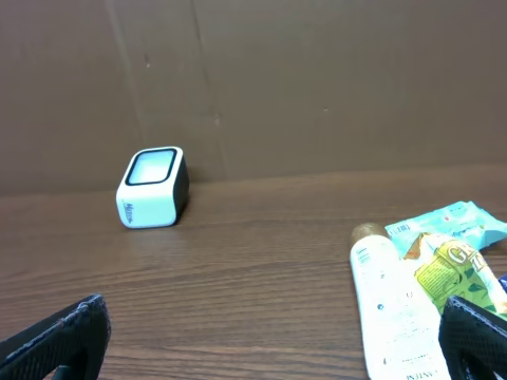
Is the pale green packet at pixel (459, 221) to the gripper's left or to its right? right
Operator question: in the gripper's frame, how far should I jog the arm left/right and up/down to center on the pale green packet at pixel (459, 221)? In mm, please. 216 millimeters to the right, then 128 millimeters down
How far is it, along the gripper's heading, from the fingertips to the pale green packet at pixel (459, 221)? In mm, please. approximately 274 millimeters
